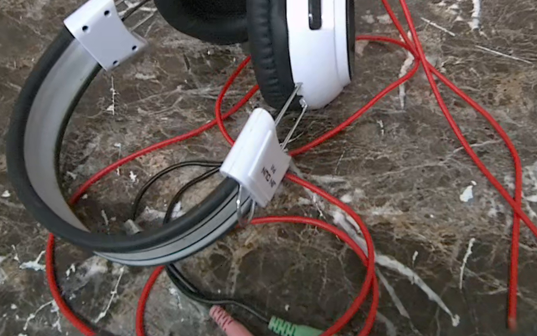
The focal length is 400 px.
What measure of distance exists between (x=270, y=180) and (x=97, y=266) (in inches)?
4.32

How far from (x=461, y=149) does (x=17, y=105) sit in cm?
27.0

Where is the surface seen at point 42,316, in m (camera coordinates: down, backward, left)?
(0.071, -0.235, 0.117)

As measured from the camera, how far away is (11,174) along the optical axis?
0.23 m

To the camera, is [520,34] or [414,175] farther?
[520,34]

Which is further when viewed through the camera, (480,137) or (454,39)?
(454,39)

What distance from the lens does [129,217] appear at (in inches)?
9.75

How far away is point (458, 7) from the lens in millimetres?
298

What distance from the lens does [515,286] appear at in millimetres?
200

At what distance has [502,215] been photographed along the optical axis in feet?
0.72

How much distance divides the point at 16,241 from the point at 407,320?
0.23m

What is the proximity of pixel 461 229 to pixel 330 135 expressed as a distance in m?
0.09

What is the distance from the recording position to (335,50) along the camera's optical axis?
8.16 inches

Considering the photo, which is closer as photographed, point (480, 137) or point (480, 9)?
point (480, 137)

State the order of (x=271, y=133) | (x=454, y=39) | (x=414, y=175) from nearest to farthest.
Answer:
1. (x=271, y=133)
2. (x=414, y=175)
3. (x=454, y=39)

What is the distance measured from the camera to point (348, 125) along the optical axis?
262 mm

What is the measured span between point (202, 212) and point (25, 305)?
0.12 metres

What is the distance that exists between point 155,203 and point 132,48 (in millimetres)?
109

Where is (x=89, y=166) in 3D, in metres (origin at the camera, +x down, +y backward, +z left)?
(-0.002, -0.276, 0.114)

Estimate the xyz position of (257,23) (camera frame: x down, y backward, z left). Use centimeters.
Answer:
(-6.9, -19.9, 0.5)

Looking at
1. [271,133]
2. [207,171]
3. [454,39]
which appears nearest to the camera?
[271,133]

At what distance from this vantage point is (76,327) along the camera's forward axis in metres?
0.23

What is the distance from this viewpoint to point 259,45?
204mm
